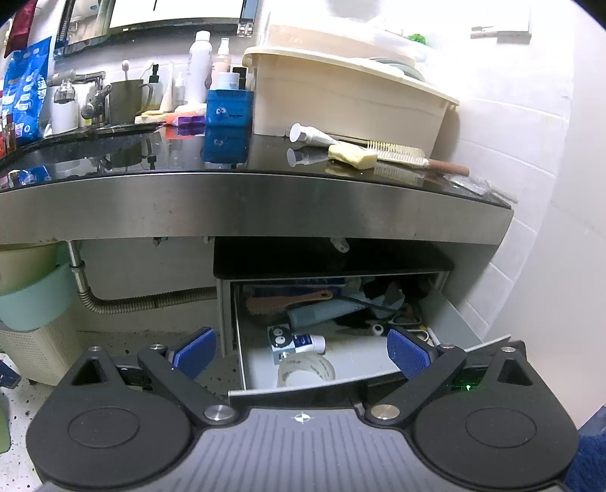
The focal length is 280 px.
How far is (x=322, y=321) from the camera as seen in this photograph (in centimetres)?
47.4

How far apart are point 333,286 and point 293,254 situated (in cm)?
9.0

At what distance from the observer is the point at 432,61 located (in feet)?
1.705

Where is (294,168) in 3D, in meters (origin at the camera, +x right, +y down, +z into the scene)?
(-0.010, -0.099, 0.285)

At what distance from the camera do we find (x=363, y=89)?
16.30 inches

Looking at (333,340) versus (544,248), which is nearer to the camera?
(544,248)

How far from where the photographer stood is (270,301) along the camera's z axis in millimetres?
451

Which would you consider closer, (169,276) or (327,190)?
(327,190)

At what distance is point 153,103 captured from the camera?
554 mm

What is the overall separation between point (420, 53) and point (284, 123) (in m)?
0.428

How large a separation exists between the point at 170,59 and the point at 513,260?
89.1 cm

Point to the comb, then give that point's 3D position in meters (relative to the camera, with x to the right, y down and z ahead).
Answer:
[401, 156], at (0.157, -0.172, 0.413)

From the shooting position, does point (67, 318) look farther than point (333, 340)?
Yes

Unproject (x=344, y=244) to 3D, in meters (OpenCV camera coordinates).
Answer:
(0.069, -0.031, 0.482)

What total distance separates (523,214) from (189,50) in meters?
0.795

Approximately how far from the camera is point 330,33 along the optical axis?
0.439m

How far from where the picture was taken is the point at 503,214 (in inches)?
15.00

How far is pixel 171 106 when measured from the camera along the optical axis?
57.0 centimetres

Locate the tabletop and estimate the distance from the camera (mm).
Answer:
[265, 190], 272 mm
